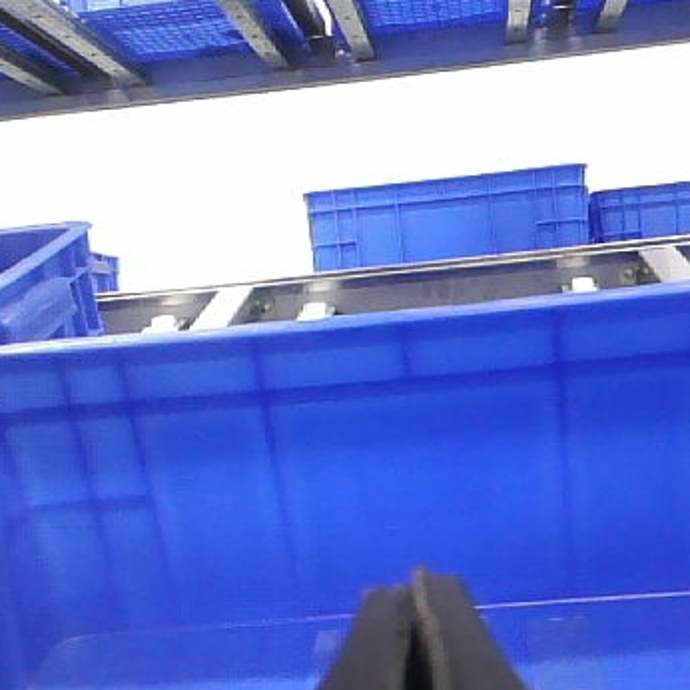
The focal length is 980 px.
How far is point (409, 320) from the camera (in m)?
0.44
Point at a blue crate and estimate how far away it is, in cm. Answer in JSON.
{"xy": [527, 210], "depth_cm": 147.0}
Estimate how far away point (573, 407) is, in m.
0.46
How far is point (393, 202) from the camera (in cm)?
148.2
